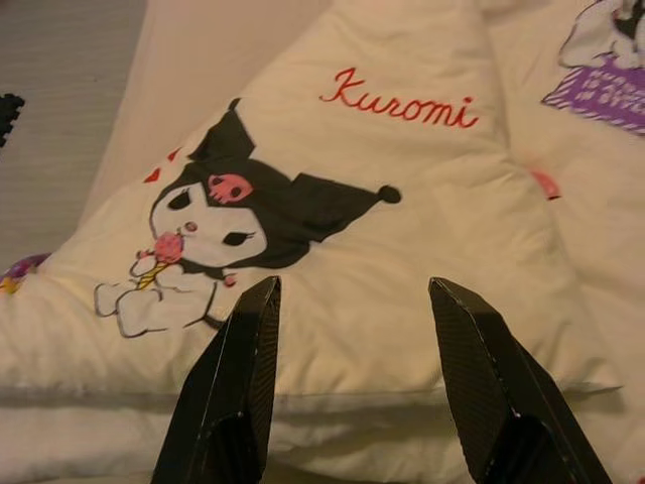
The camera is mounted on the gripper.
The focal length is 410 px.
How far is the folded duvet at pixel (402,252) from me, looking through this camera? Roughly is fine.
It's about 0.31 meters away.
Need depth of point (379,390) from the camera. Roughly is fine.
I'd estimate 0.25 meters.
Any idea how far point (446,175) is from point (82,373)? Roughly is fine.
roughly 0.31 meters
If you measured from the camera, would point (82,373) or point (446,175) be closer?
Point (82,373) is nearer.
